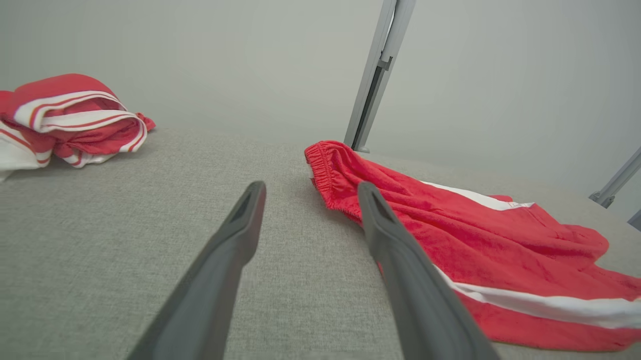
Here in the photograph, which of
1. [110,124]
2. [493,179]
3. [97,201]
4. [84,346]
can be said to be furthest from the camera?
[493,179]

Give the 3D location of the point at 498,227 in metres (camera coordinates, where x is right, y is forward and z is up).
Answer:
(0.185, 0.252, -0.058)

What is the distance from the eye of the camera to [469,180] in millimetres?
409

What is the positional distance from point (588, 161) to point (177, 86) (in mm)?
1383

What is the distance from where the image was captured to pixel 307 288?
0.625ft

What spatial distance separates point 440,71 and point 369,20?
0.239 metres

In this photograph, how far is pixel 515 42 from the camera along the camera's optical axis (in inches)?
24.67

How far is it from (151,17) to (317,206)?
0.604m

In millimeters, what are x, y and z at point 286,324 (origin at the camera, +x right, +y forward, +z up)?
(-23, 167, -105)

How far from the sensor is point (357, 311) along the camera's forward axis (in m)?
0.183

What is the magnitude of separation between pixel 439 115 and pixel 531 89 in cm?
27.6

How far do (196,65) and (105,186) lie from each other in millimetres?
462

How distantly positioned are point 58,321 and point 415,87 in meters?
0.763

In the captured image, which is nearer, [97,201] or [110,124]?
[97,201]

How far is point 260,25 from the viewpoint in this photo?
0.565 meters

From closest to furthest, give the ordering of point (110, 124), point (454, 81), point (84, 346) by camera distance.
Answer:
point (84, 346) < point (110, 124) < point (454, 81)

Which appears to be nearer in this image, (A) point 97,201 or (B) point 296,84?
(A) point 97,201

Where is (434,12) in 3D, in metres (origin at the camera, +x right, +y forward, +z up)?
(0.276, 0.582, 0.387)

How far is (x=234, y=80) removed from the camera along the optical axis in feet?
2.054

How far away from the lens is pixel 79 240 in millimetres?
188

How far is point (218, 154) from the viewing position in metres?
0.335

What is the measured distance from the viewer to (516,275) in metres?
0.215
